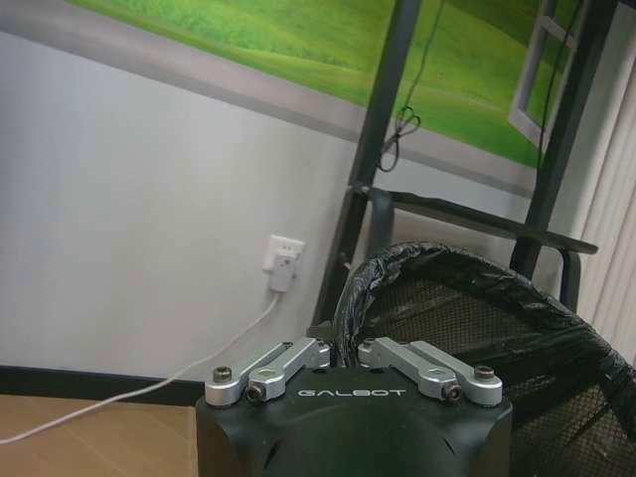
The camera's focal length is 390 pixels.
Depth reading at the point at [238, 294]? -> ~90.0 centimeters.
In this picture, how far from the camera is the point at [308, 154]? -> ~89.4 centimeters.
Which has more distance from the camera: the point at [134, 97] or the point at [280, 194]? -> The point at [280, 194].
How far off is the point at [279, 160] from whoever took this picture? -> ~87.7 centimeters.
